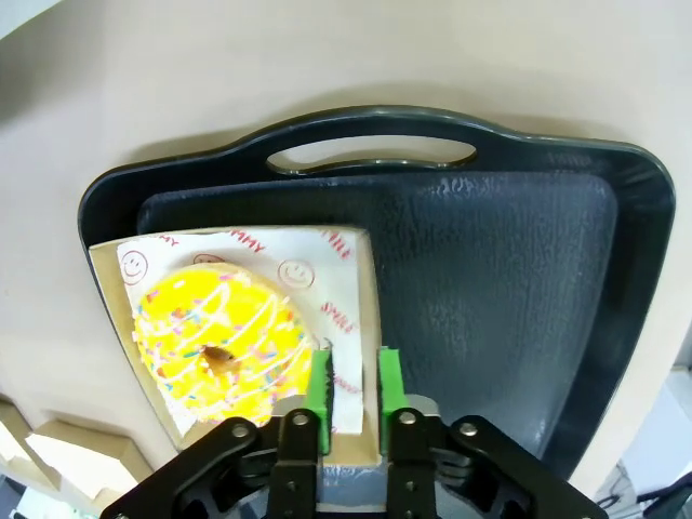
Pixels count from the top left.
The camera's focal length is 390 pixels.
Prompt: Would you say the black tray located at [497, 281] sits under 33 centimetres away from the camera? (yes/no)
Response: yes

Prompt: Compute the depth of the yellow sprinkled donut located at [222, 350] in camera coordinates. Measure in cm. Use a full sentence.
Response: The yellow sprinkled donut located at [222, 350] sits 17.0 centimetres from the camera.

Prompt: how far away is the paper-lined cardboard box located at [351, 271] from the camera in this shot
Measure in cm. Use a full sentence.
Response: The distance from the camera to the paper-lined cardboard box located at [351, 271] is 16.7 centimetres.

Prompt: Estimate the real-world distance between the yellow sprinkled donut located at [222, 350] and the paper-lined cardboard box located at [351, 271]. Measure in cm. Use a full sentence.
Response: The estimated distance from the paper-lined cardboard box located at [351, 271] to the yellow sprinkled donut located at [222, 350] is 6.9 centimetres.

